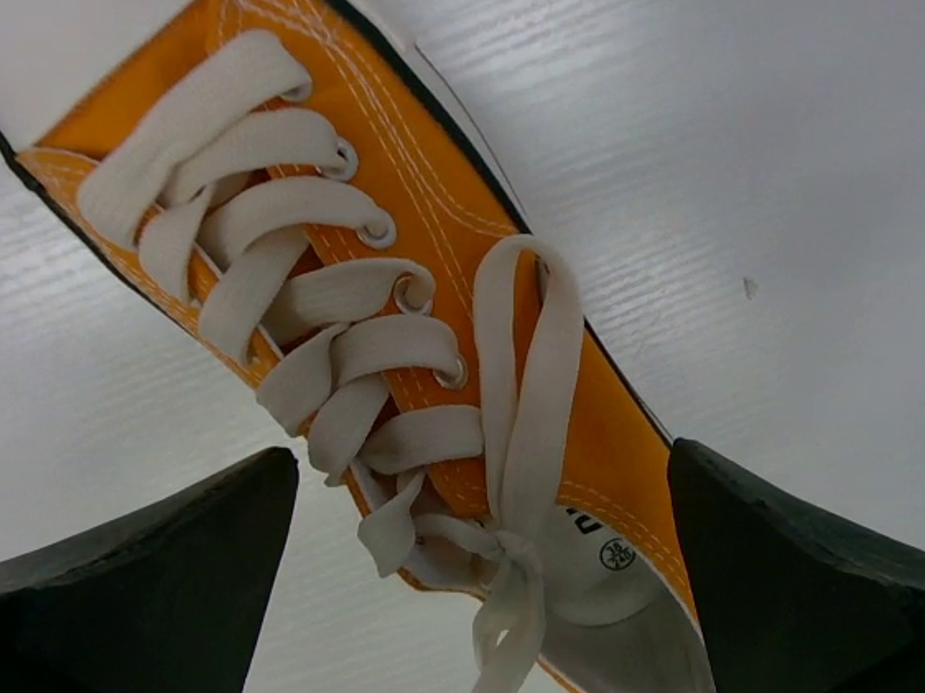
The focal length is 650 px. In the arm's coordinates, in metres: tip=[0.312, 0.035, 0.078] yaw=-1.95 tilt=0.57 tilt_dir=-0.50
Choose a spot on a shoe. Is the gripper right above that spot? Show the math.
Shoe: at (257, 155)
Where the gripper would land: (480, 457)
Error right in the image ~ -0.041 m
Error up in the image ~ 0.067 m
Image right, in the arm's axes = (cos(yaw), sin(yaw)) = (cos(-1.95), sin(-1.95)) = (-0.370, -0.929)
Image up, in the arm's axes = (-sin(yaw), cos(yaw)) = (0.929, -0.370)
Move = error right * image right + error up * image up = -0.041 * (-0.370, -0.929) + 0.067 * (0.929, -0.370) = (0.077, 0.013) m
Target = tip + move = (0.312, 0.035) + (0.077, 0.013) = (0.389, 0.048) m
Length of the move = sqrt(0.077**2 + 0.013**2) = 0.078 m
Lined up (within 0.02 m)? 0.078 >= 0.02, so no
